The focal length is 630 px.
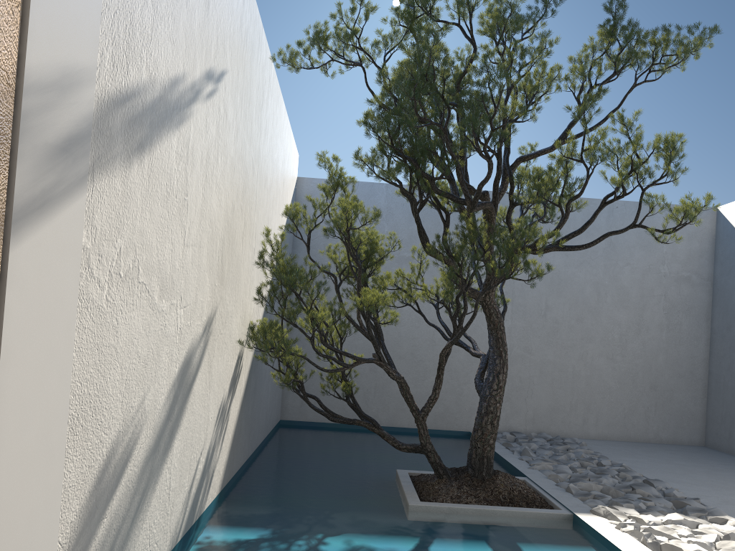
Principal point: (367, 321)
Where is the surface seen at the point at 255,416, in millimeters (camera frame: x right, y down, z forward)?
(-901, 767, 5127)

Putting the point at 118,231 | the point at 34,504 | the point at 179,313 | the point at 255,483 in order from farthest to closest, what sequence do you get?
the point at 255,483 → the point at 179,313 → the point at 118,231 → the point at 34,504

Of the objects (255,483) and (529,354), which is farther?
(529,354)

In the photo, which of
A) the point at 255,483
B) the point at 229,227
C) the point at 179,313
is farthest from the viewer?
the point at 255,483

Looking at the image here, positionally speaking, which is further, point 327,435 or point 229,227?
point 327,435

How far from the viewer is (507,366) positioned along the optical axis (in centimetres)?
428

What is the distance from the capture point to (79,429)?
5.61 ft

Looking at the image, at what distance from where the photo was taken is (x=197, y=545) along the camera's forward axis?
2986 millimetres

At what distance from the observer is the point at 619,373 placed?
7.25 m

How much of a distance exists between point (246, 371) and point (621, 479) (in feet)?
9.96

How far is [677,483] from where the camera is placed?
497 centimetres

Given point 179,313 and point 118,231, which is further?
point 179,313

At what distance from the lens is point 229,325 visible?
3.74 meters

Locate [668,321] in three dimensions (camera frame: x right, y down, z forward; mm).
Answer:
(3455, -6, 7284)

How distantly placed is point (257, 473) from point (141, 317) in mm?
2674

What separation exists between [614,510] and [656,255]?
435cm

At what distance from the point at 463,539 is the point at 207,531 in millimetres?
1328

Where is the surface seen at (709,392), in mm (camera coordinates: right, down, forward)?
(3894, 812, 7228)

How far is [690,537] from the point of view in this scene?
3.42 meters

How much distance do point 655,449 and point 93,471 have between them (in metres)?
6.32

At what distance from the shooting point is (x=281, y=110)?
546 cm

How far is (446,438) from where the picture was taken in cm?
691

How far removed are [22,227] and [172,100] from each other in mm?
1176
